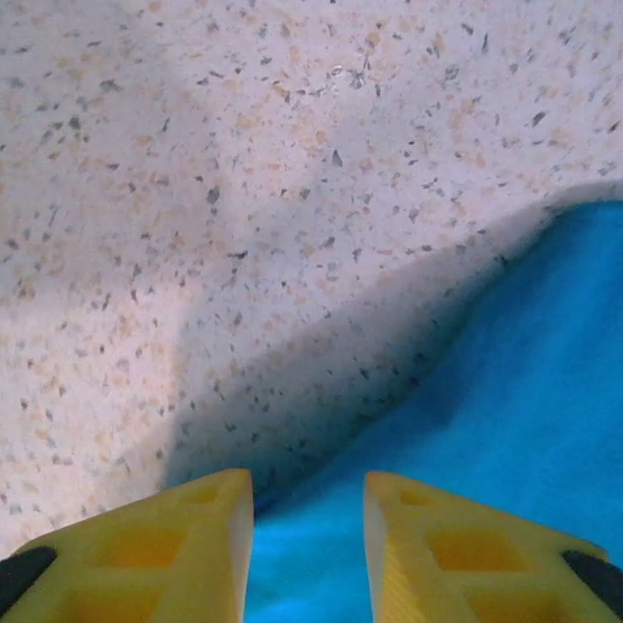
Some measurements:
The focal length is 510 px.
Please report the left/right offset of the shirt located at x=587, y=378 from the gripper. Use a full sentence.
The left/right gap between the gripper fingers and the shirt located at x=587, y=378 measures 8 cm to the right.

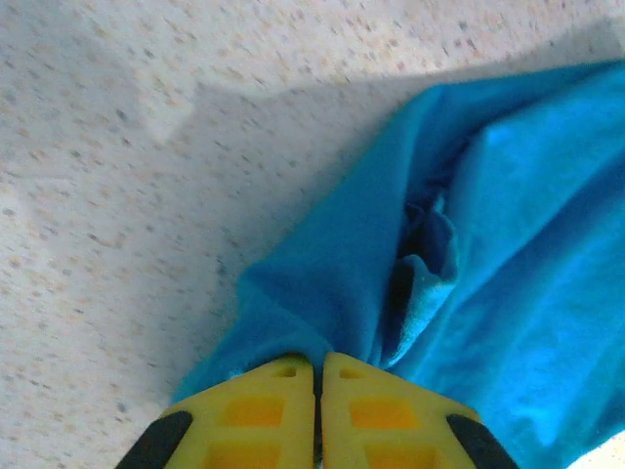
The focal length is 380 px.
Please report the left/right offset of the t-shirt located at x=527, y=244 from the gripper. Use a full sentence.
The left/right gap between the gripper fingers and the t-shirt located at x=527, y=244 measures 11 cm to the right.

